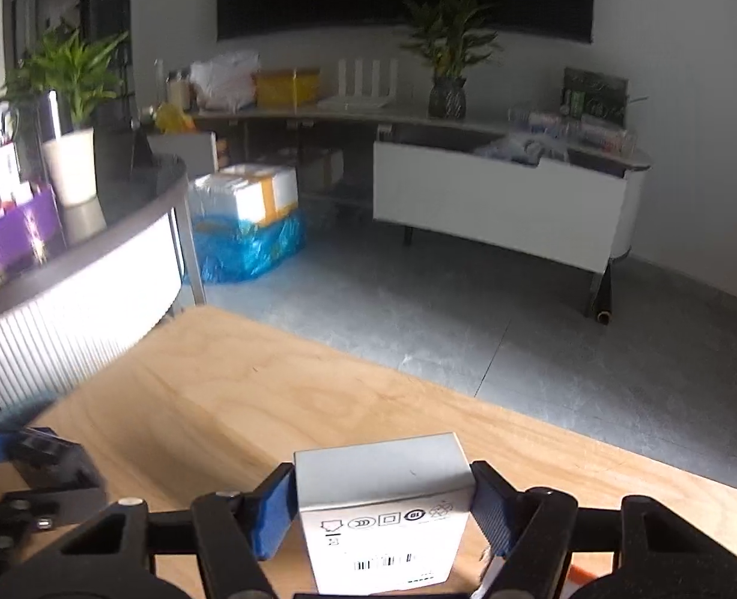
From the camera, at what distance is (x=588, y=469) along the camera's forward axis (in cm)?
24.2

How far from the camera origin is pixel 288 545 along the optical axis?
0.679 ft

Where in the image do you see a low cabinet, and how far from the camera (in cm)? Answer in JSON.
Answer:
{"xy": [504, 196], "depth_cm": 95.5}

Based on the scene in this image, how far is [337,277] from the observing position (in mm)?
1247

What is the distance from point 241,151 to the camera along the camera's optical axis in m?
1.408

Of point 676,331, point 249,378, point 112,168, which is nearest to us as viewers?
point 249,378

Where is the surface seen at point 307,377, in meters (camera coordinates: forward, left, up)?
(0.321, 0.045, -0.056)

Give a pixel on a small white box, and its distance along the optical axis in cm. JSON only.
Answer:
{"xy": [384, 521], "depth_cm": 11.7}

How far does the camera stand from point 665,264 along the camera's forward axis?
3.896 ft

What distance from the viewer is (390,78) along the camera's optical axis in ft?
4.357

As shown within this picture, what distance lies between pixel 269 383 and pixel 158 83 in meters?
1.663

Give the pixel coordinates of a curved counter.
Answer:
(48,292)

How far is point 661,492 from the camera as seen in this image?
0.723ft

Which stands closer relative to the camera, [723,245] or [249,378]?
[249,378]

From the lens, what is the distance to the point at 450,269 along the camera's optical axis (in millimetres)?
1289

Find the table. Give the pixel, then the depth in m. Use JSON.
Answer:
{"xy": [258, 401], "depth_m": 0.300}

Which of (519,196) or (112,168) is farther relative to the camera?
(519,196)

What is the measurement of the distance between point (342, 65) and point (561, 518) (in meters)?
1.563

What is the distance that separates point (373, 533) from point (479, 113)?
135.7 centimetres

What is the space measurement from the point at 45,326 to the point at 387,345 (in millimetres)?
702

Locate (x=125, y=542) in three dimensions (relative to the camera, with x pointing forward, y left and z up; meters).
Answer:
(0.064, 0.045, -0.042)
